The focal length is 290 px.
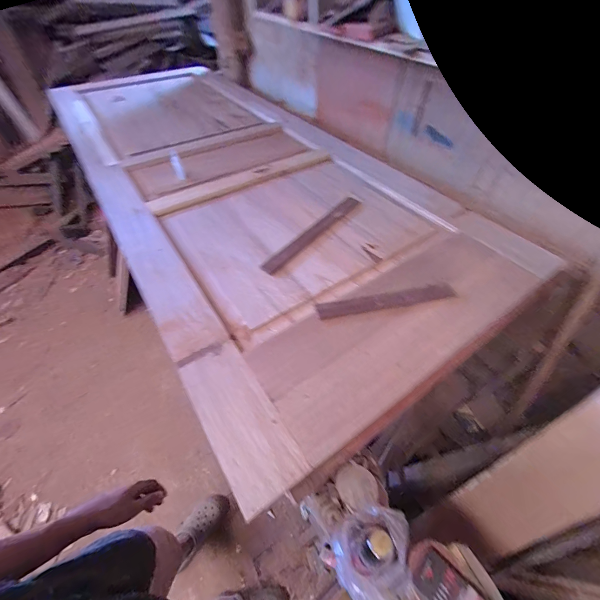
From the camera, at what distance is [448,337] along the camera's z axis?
1.729ft

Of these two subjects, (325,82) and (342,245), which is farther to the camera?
(325,82)

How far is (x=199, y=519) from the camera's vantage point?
3.834 feet

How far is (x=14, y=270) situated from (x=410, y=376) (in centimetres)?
278.4

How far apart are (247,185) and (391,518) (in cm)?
88.2

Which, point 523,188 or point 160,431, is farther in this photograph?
point 160,431

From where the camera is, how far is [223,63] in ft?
6.953

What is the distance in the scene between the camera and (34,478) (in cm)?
133.2

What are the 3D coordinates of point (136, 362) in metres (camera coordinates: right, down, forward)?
(-1.002, 0.384, 1.773)

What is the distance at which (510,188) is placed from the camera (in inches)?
37.05

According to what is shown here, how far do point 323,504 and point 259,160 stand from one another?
113.1 cm

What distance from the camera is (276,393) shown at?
1.505 ft

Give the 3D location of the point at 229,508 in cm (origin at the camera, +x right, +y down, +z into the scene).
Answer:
(-29.2, 86.3, 119.7)

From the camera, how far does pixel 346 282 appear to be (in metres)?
0.623

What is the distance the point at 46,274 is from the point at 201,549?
6.979 ft

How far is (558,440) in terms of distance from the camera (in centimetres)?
55.7

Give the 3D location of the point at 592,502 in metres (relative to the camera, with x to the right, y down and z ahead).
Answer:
(0.527, 0.365, 0.522)

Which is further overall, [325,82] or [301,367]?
[325,82]

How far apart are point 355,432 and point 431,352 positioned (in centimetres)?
20.0

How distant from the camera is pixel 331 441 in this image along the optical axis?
41.6cm

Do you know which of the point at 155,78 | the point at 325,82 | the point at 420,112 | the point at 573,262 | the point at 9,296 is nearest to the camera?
the point at 573,262

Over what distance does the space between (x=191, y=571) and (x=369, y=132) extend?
190.5 cm

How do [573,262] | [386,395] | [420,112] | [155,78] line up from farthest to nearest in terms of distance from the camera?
1. [155,78]
2. [420,112]
3. [573,262]
4. [386,395]
